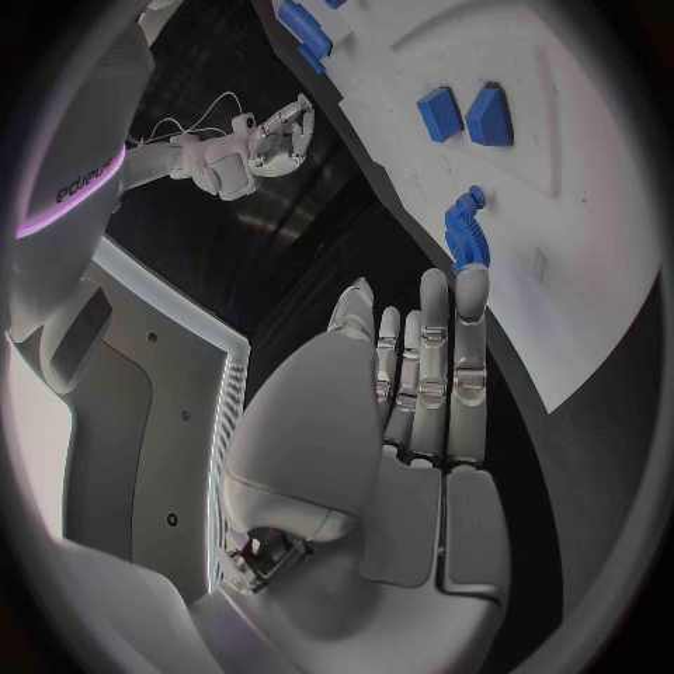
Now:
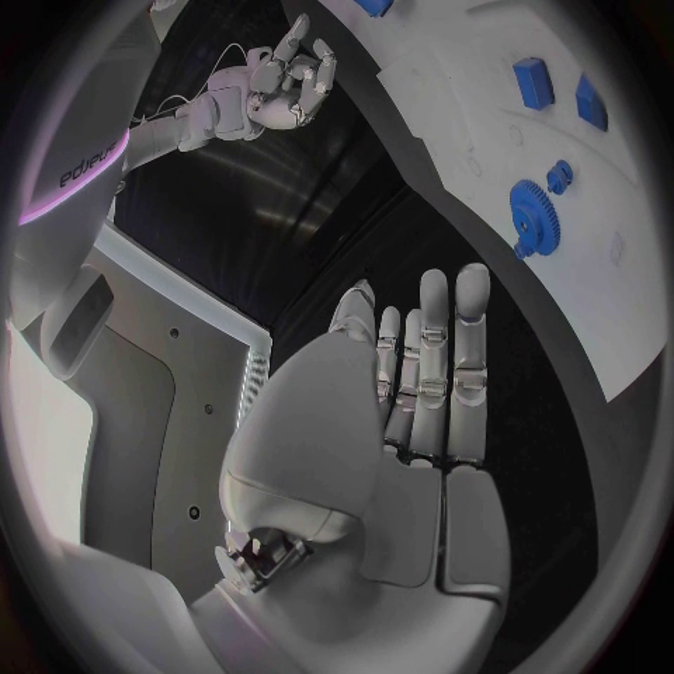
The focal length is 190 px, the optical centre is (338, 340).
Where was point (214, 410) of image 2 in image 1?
[190, 417]
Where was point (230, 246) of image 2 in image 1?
[210, 252]
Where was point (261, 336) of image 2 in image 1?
[240, 343]
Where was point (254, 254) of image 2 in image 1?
[233, 261]
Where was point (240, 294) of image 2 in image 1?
[218, 300]
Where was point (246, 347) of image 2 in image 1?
[224, 354]
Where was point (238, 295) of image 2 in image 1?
[216, 301]
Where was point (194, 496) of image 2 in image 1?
[172, 503]
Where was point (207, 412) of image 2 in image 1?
[184, 418]
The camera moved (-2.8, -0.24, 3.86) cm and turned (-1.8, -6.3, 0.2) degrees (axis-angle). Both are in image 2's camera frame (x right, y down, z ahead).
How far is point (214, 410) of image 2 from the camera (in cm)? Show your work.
Match in image 1: (190, 417)
Lens distortion: too large to triangulate
Estimated depth ~ 114.2 cm
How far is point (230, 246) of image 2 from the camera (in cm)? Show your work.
Match in image 1: (210, 252)
Lens distortion: too large to triangulate
Estimated depth ~ 112.3 cm
